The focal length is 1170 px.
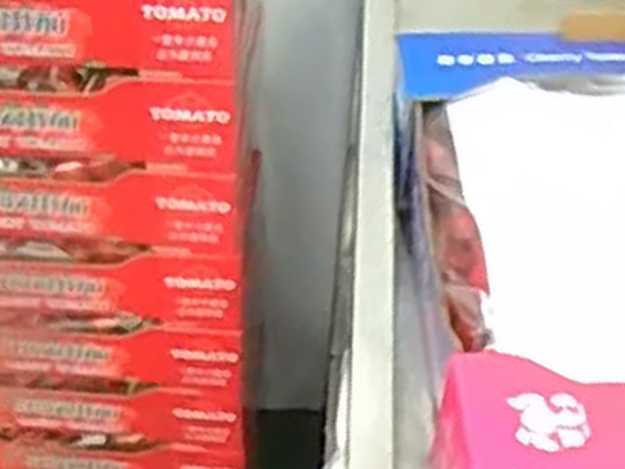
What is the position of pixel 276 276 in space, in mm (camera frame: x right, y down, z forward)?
(-52, 58, 1624)

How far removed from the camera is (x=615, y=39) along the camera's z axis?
868 mm

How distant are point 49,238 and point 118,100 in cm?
20.7

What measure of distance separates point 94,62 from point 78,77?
1.24 inches

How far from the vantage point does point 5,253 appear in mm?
1177

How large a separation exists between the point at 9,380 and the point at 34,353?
49 mm

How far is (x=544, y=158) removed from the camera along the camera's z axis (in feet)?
2.558

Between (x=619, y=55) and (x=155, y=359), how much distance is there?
2.021 ft

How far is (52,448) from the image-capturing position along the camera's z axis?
4.601 ft

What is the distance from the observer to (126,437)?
136.9cm

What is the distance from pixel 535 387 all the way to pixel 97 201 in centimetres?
60.2

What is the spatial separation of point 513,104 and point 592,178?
0.260 ft

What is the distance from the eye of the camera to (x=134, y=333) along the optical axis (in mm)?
1234

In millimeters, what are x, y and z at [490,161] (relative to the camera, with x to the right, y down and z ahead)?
(113, -47, 770)

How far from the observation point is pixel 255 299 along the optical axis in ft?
5.408

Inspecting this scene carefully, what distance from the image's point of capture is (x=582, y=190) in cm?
76.2

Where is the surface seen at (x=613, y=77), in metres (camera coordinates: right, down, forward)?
(0.207, -0.109, 0.837)

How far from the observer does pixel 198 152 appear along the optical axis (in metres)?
1.060
